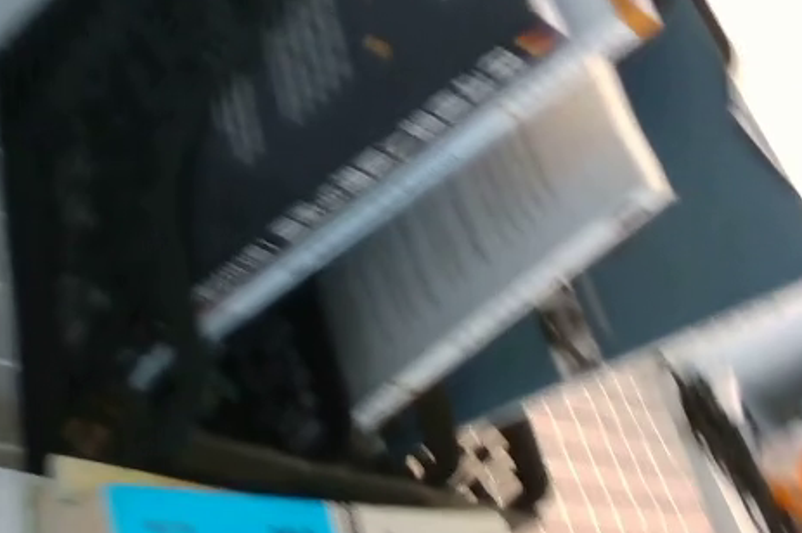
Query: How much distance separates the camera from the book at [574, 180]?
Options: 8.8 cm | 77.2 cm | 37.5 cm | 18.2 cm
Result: 37.5 cm
